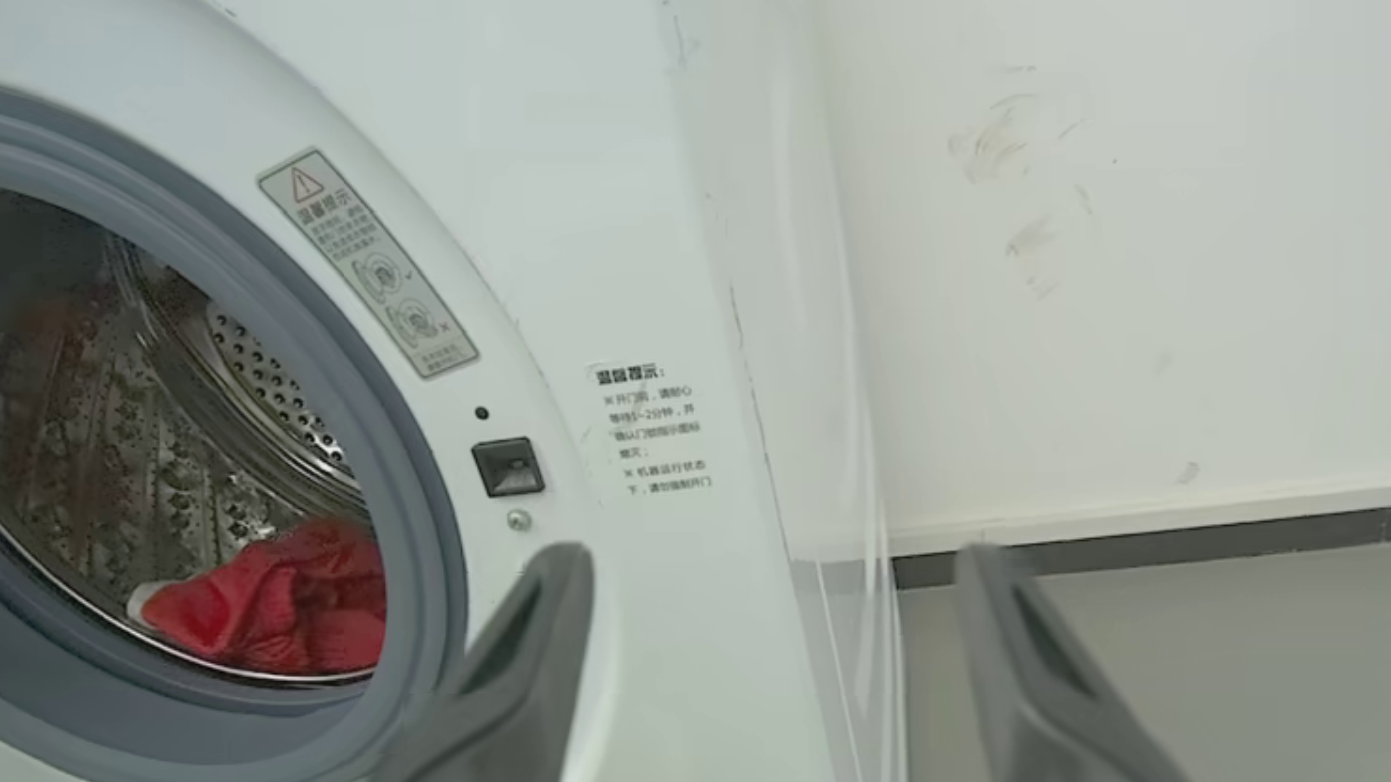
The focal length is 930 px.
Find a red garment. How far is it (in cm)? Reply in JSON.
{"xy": [284, 615], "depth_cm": 57.1}
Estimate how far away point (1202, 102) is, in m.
0.75
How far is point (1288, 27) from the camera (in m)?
0.71
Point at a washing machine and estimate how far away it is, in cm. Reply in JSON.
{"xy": [192, 211], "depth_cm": 31.0}
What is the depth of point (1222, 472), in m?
0.93
